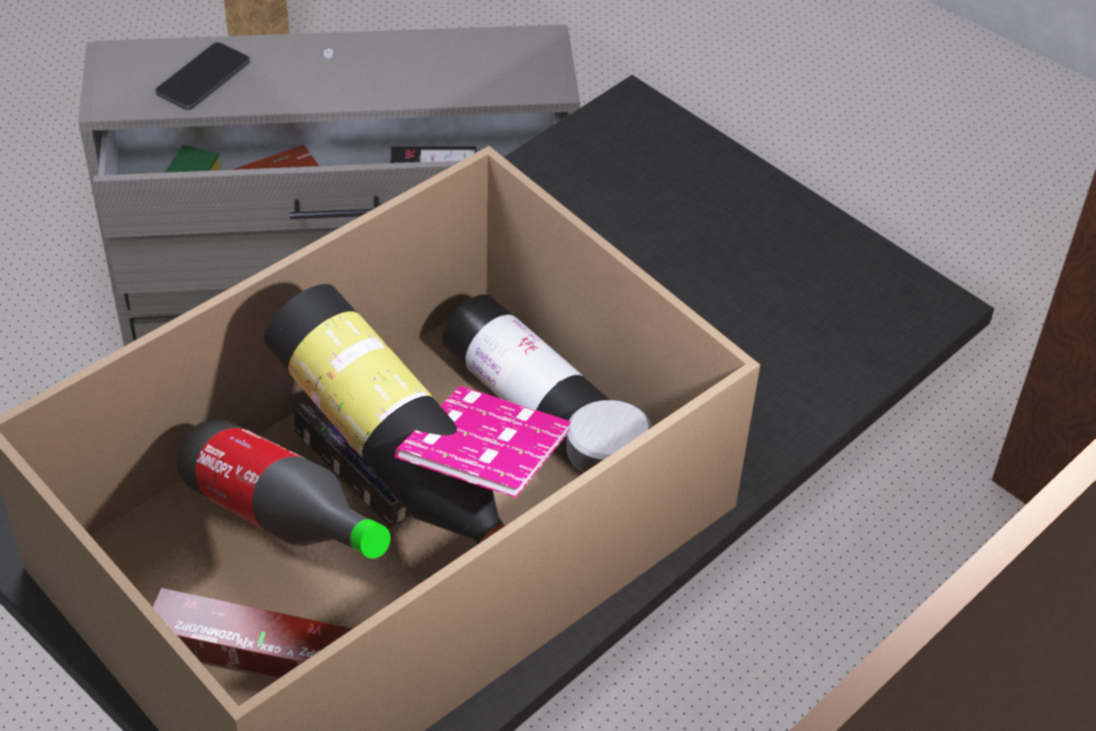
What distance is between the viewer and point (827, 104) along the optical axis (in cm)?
382.7

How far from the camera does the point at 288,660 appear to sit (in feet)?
5.77

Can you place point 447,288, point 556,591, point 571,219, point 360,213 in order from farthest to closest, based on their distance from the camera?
point 360,213
point 447,288
point 571,219
point 556,591

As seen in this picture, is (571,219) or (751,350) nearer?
(571,219)

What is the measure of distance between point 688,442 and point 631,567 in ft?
0.52

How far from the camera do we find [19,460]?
1677 mm

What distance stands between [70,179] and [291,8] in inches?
26.02

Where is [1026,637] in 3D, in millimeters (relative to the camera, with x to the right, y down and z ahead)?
(357, 203, 1404)

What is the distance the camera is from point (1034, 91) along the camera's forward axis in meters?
3.87

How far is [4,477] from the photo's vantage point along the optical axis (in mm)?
1730

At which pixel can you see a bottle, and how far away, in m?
[376, 407], 1.743 m

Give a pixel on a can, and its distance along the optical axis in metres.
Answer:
(603,431), 1.868 metres

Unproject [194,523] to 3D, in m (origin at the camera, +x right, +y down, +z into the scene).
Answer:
(-0.358, 0.160, 1.905)

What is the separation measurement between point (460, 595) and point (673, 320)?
0.37 meters

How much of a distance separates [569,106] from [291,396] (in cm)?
93.8

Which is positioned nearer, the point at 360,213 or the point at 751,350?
the point at 751,350

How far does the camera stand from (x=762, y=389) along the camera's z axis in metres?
2.05

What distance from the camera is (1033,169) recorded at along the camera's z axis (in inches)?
146.18

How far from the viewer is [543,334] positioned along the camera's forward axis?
6.779 ft
